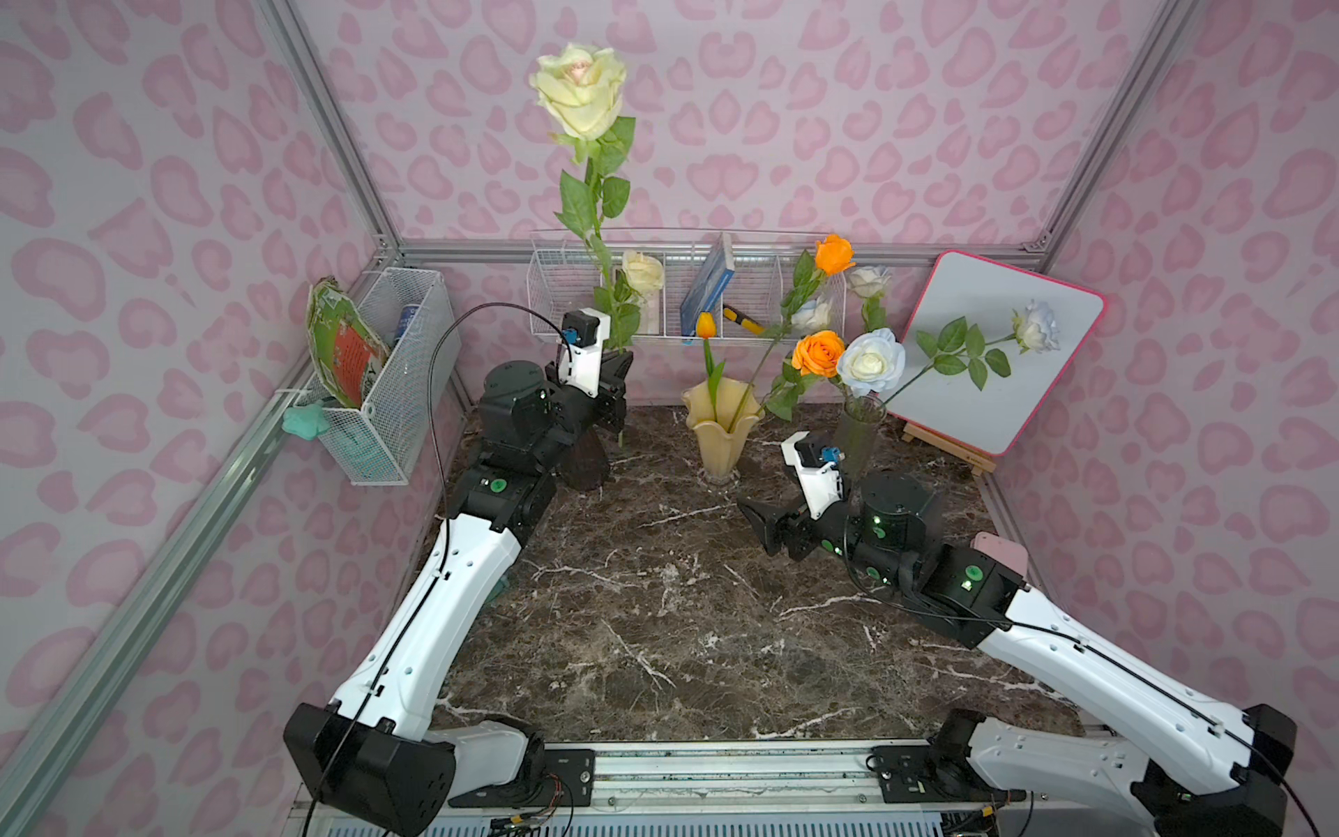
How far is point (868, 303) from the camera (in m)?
0.907
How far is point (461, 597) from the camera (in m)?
0.448
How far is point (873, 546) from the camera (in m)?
0.512
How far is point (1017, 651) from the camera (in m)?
0.456
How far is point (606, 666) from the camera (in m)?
0.853
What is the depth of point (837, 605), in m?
0.933
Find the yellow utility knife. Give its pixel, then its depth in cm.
(734, 314), 99.7 cm
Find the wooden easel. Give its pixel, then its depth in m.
(979, 463), 1.073 m
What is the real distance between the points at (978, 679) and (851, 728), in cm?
22.8
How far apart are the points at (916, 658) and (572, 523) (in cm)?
65.8
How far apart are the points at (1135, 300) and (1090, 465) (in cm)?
27.9
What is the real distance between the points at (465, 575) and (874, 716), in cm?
66.5
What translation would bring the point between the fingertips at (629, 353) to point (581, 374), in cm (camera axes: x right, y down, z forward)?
-4.3, 3.9, -8.9
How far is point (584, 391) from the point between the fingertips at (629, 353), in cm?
10.8
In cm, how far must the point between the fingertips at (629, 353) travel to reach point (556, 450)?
18.0
